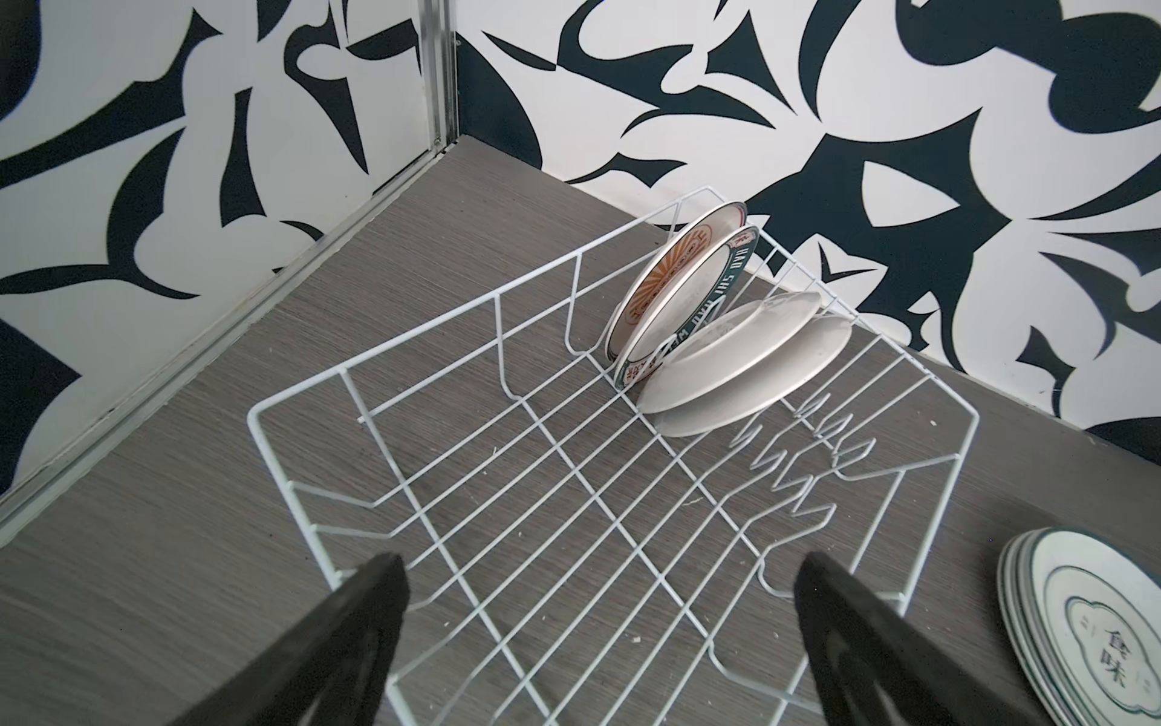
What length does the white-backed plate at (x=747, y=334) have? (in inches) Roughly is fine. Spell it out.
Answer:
Six inches.
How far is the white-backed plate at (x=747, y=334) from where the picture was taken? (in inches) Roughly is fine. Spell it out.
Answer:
Twelve inches.
